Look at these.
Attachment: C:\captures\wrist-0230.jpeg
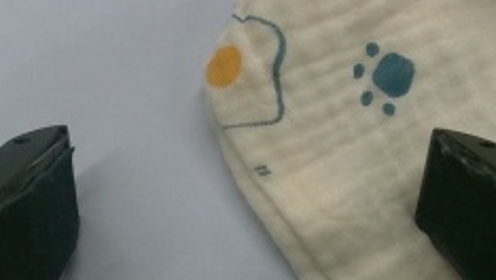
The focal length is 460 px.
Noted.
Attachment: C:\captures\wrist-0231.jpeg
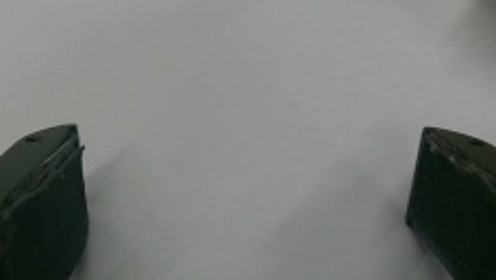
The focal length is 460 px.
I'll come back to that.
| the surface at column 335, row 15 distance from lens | 0.138 meters. |
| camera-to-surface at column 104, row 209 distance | 0.103 meters. |
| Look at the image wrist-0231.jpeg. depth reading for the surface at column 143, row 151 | 0.113 meters. |
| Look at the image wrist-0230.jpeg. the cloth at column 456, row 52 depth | 0.108 meters. |
